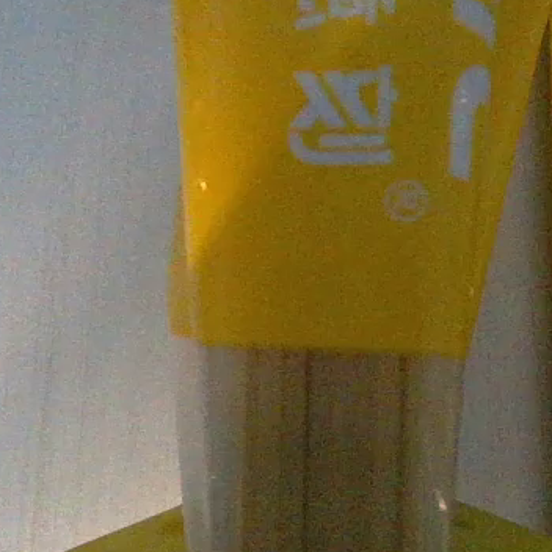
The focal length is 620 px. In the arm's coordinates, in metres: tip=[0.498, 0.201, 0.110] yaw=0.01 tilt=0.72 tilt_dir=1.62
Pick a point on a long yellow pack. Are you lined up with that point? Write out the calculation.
Long yellow pack: pixel (356, 50)
Going straight down, the gripper lands at: (314, 524)
Gap right in the picture: about 0.005 m
Gap up in the picture: about 0.045 m
Picture right, in the arm's axes = (cos(yaw), sin(yaw)) = (cos(0.01), sin(0.01)) = (1.000, 0.010)
Picture up, in the arm's axes = (-sin(yaw), cos(yaw)) = (-0.010, 1.000)
Move = gap right * picture right + gap up * picture up = 0.005 * (1.000, 0.010) + 0.045 * (-0.010, 1.000) = (0.005, 0.045) m
New position = tip + move = (0.498, 0.201) + (0.005, 0.045) = (0.503, 0.246) m
Distance to move = sqrt(0.005^2 + 0.045^2) = 0.045 m
Lined up (within 0.02 m)? 0.045 >= 0.02, so no
